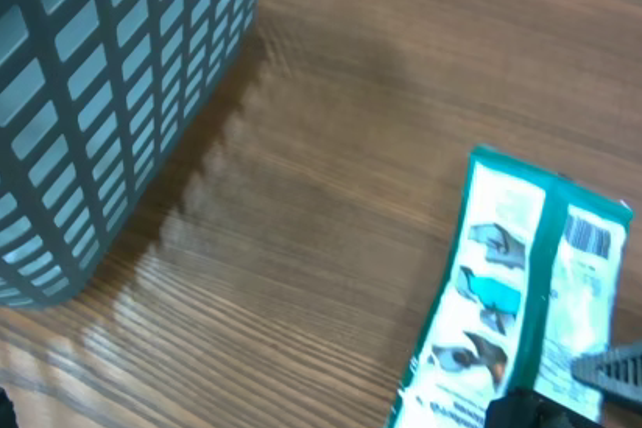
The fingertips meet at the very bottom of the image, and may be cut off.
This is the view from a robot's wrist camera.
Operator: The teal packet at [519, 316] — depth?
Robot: Roughly 35.9 cm.
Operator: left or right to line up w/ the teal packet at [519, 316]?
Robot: Hmm, right.
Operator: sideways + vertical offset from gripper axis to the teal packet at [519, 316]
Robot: Go 18.5 cm to the right and 13.8 cm down.
